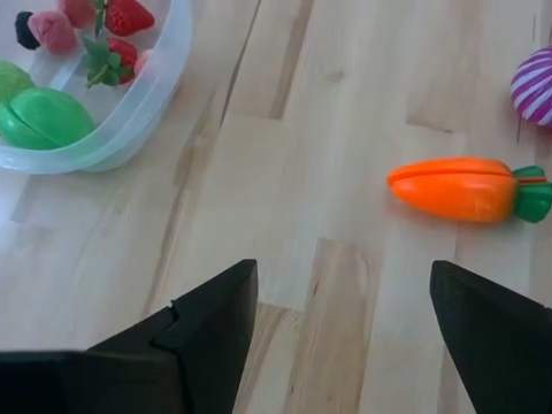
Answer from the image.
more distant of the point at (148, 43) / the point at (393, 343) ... The point at (148, 43)
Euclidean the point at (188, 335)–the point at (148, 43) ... 0.298m
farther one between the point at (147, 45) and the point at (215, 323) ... The point at (147, 45)
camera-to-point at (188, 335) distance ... 0.065m
